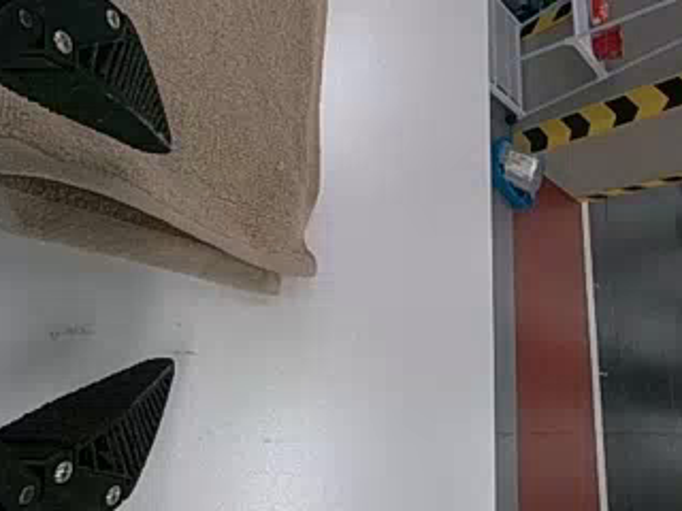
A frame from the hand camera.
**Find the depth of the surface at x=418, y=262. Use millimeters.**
350

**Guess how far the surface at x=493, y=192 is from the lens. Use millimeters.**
2107

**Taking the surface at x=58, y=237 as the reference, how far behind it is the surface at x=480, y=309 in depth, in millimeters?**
202

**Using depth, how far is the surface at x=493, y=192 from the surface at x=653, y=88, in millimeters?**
736

